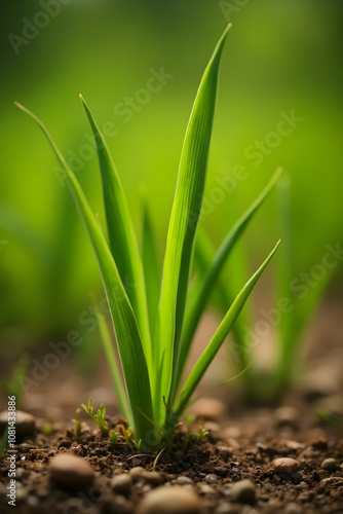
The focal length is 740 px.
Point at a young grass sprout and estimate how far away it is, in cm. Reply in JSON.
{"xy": [124, 266], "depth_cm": 26.4}
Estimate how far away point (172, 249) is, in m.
0.256
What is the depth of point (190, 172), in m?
0.252
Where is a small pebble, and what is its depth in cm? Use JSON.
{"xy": [71, 471], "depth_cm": 22.8}
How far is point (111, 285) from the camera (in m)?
0.249
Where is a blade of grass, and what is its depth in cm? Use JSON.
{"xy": [186, 226], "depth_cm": 25.3}
